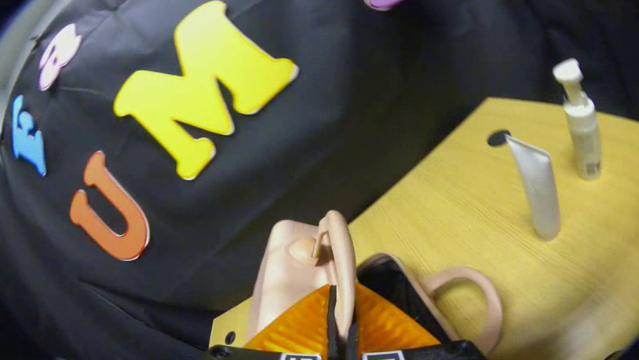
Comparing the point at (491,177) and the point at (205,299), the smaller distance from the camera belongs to the point at (491,177).
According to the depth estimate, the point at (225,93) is 45 centimeters from the camera.
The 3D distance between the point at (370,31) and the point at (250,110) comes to 31 centimeters.
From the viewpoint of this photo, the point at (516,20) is 39 centimeters away.
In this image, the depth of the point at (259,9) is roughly 39 centimeters.
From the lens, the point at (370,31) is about 43 centimeters away.
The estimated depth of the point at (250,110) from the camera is 47 centimeters.
